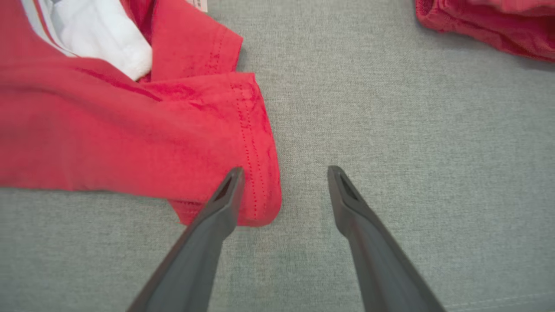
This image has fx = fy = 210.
depth from camera for pixel (162, 60)
Reply in plain English. Answer: As far as I can tell, pixel (162, 60) is 13.6 centimeters from the camera.
depth from camera for pixel (156, 245)
Reply in plain English. Answer: As far as I can tell, pixel (156, 245) is 13.1 centimeters from the camera.
depth from camera for pixel (390, 40)
Reply in plain English. Answer: As far as I can tell, pixel (390, 40) is 16.9 centimeters from the camera.
